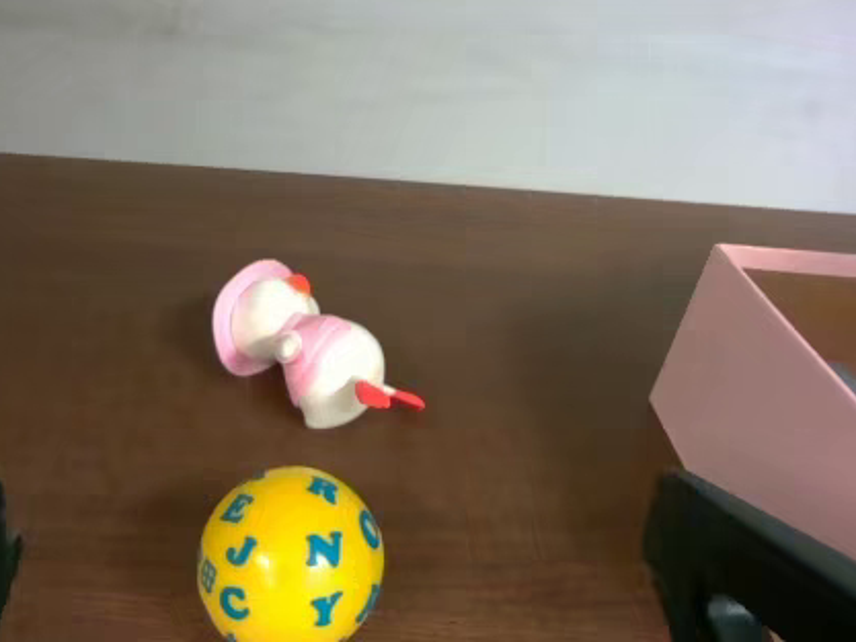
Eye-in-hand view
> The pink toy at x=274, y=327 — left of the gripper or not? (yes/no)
yes
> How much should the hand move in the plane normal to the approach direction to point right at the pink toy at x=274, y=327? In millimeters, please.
left 33 millimeters and down 106 millimeters
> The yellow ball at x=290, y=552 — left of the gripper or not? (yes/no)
yes
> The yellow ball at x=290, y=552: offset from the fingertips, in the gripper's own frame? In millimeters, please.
left 15 millimeters, down 109 millimeters and forward 88 millimeters
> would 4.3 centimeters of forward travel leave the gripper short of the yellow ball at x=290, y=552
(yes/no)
yes
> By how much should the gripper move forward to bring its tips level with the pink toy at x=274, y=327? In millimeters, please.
approximately 231 millimeters
